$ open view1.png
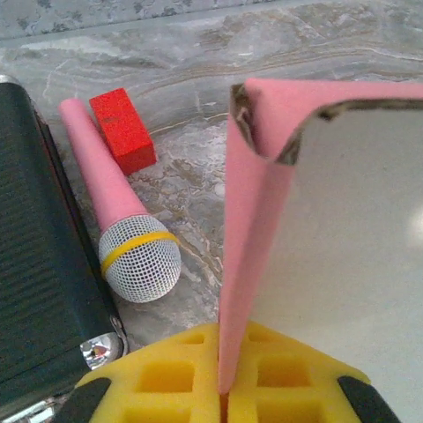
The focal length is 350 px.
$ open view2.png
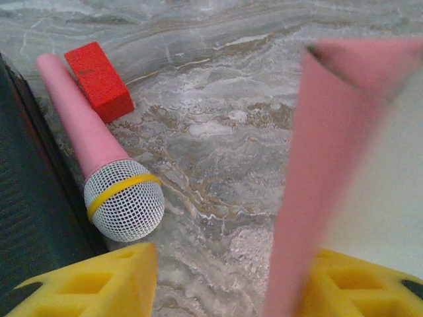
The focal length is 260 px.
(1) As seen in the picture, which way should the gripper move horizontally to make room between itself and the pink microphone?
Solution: right
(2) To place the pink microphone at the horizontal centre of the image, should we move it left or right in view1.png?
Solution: right
